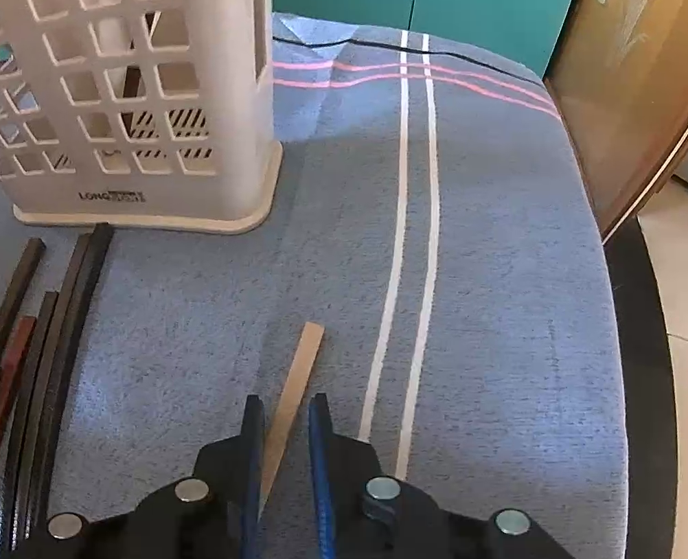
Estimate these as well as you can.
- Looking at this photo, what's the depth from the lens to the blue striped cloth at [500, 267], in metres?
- 0.159 m.
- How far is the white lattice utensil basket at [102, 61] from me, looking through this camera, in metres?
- 0.099 m.
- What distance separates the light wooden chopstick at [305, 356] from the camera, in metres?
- 0.138 m.
